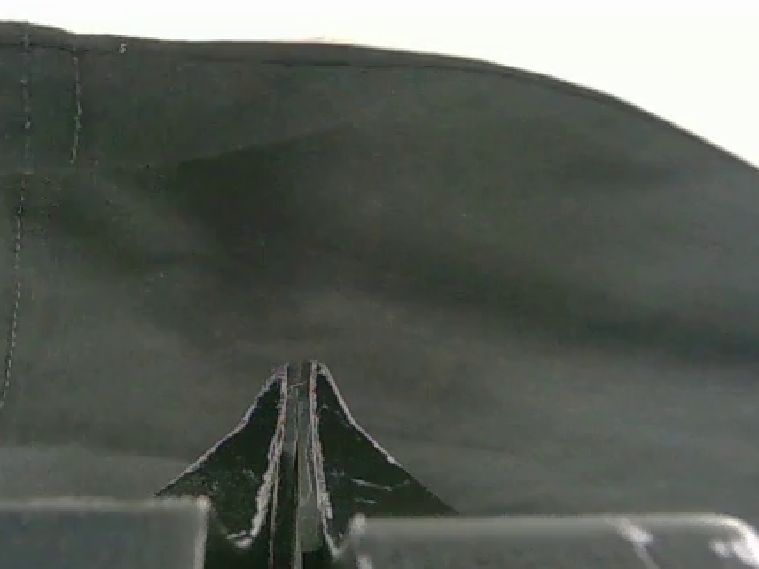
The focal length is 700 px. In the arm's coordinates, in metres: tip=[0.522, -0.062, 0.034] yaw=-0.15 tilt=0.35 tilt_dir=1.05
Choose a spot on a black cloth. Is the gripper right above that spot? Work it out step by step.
Black cloth: at (582, 314)
Spot straight below the gripper: (288, 331)
Gap right in the image ≈ 0.073 m
Gap up in the image ≈ -0.002 m
Image right, in the arm's axes = (cos(yaw), sin(yaw)) = (cos(-0.15), sin(-0.15)) = (0.989, -0.149)
Image up, in the arm's axes = (-sin(yaw), cos(yaw)) = (0.149, 0.989)
Move = gap right * image right + gap up * image up = 0.073 * (0.989, -0.149) + (-0.002) * (0.149, 0.989) = (0.072, -0.013) m
New position = tip + move = (0.522, -0.062) + (0.072, -0.013) = (0.594, -0.075) m
Distance to move = sqrt(0.072^2 + (-0.013)^2) = 0.073 m
Lined up (within 0.02 m)? 0.073 >= 0.02, so no
